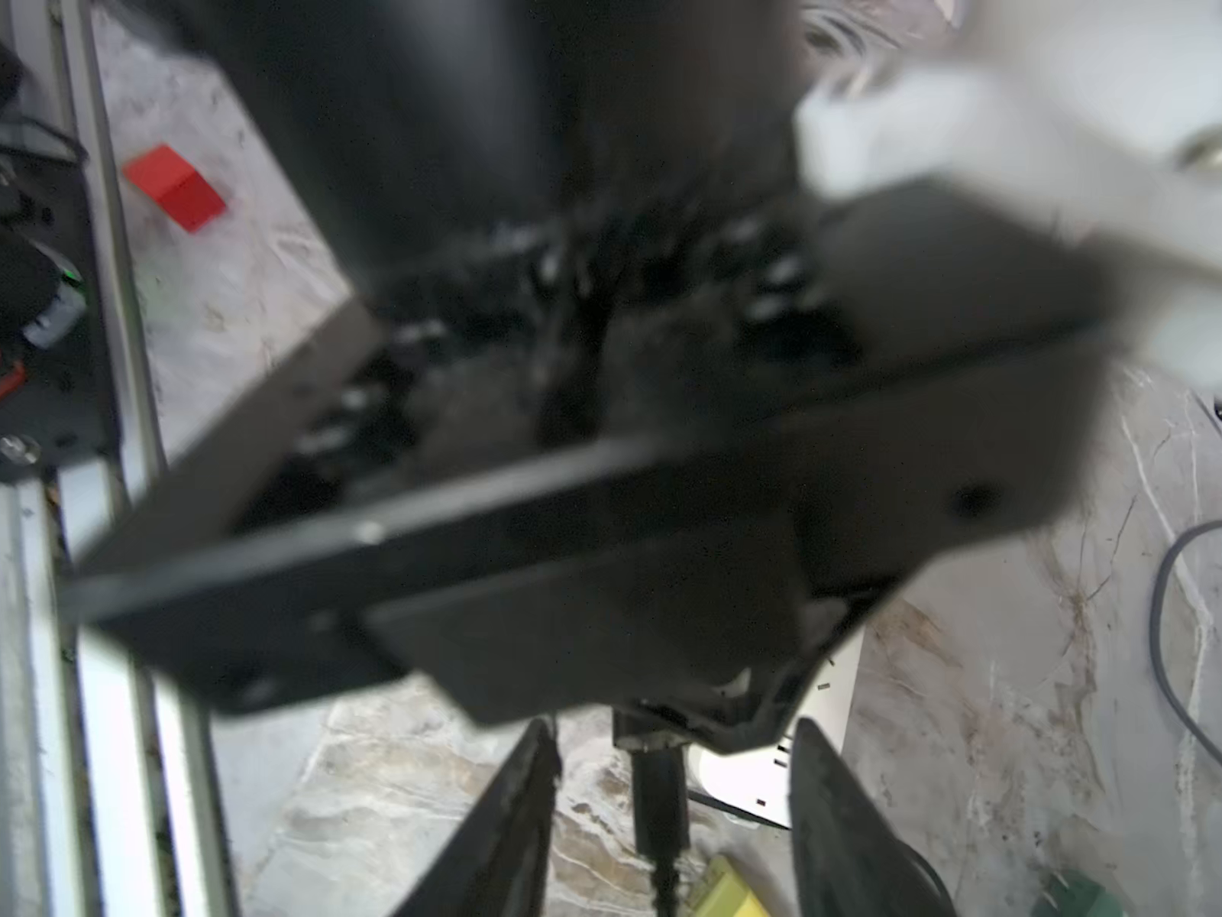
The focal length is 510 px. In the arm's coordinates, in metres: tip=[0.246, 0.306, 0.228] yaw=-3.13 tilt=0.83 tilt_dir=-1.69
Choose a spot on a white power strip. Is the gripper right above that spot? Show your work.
White power strip: at (747, 778)
Where the gripper would land: (621, 690)
Gap right in the image: about 0.066 m
Gap up in the image: about -0.037 m
Image right, in the arm's axes = (cos(yaw), sin(yaw)) = (cos(-3.13), sin(-3.13)) = (-1.000, -0.012)
Image up, in the arm's axes = (-sin(yaw), cos(yaw)) = (0.012, -1.000)
Move = gap right * image right + gap up * image up = 0.066 * (-1.000, -0.012) + (-0.037) * (0.012, -1.000) = (-0.066, 0.036) m
Target = tip + move = (0.246, 0.306) + (-0.066, 0.036) = (0.180, 0.342) m
Length of the move = sqrt((-0.066)^2 + 0.036^2) = 0.075 m
Lined up (within 0.02 m)? 0.075 >= 0.02, so no
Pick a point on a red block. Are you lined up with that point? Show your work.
Red block: at (161, 173)
Where the gripper would land: (621, 690)
Gap right in the image: about -0.298 m
Gap up in the image: about 0.274 m
Image right, in the arm's axes = (cos(yaw), sin(yaw)) = (cos(-3.13), sin(-3.13)) = (-1.000, -0.012)
Image up, in the arm's axes = (-sin(yaw), cos(yaw)) = (0.012, -1.000)
Move = gap right * image right + gap up * image up = -0.298 * (-1.000, -0.012) + 0.274 * (0.012, -1.000) = (0.301, -0.270) m
Target = tip + move = (0.246, 0.306) + (0.301, -0.270) = (0.547, 0.036) m
Length of the move = sqrt(0.301^2 + (-0.270)^2) = 0.404 m
Lined up (within 0.02 m)? 0.404 >= 0.02, so no
